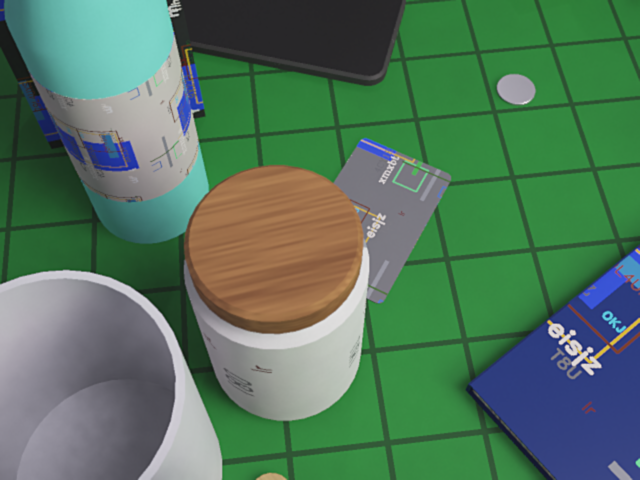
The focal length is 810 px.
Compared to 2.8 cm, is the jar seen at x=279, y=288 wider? yes
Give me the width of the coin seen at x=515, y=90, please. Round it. Somewhere near 2 cm.
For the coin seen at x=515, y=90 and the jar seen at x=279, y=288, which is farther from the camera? Probably the coin.
